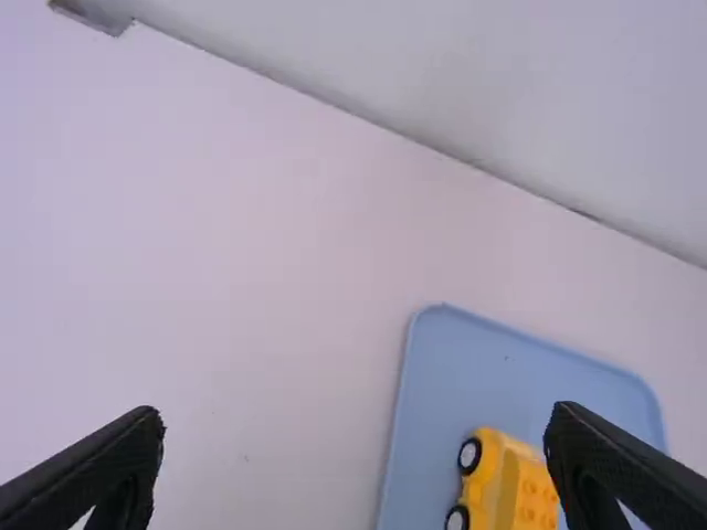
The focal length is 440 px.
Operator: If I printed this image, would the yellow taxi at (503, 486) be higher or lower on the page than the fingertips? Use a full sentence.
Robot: In the image, the yellow taxi at (503, 486) appears lower than the fingertips.
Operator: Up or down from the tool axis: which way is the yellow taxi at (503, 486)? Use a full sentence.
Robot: For pointing at the yellow taxi at (503, 486), the required vertical shift in the tool frame is down.
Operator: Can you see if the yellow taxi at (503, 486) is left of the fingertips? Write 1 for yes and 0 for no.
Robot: 0
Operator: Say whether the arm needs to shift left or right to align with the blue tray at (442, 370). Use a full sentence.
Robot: For alignment with the blue tray at (442, 370), the direction of travel is right.
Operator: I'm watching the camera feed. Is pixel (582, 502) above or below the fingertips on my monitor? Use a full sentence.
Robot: In the camera image, pixel (582, 502) is below the fingertips.
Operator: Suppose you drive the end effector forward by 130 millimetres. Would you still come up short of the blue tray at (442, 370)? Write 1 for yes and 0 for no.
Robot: 1
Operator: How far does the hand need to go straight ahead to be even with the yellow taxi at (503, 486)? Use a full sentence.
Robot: Projected onto the approach axis, the distance from the fingertips to the yellow taxi at (503, 486) comes to 126 millimetres.
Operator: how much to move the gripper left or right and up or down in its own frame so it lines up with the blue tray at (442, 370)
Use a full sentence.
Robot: The sideways and vertical offset from the gripper's axis to the blue tray at (442, 370) is 72 millimetres to the right and 162 millimetres down.
